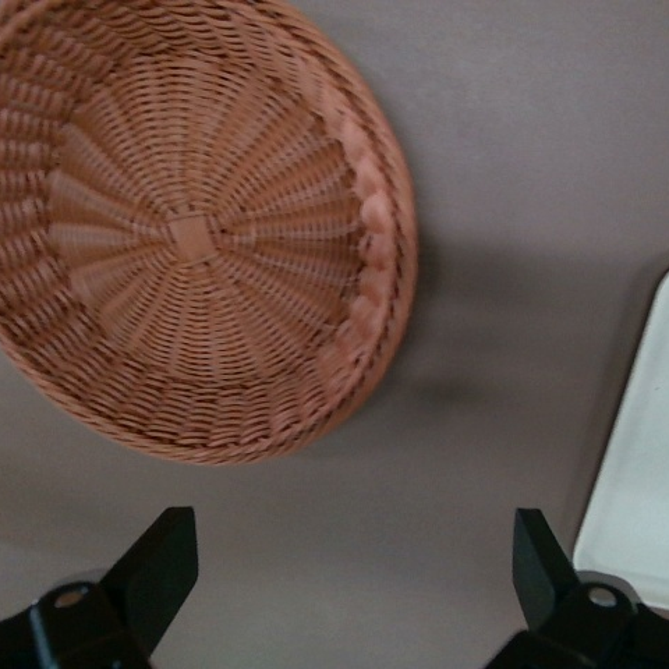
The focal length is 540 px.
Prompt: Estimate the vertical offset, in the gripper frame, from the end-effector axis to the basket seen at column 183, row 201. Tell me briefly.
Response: Go 11.1 centimeters up.

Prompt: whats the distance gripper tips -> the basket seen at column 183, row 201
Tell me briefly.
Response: It's 26.6 centimeters.

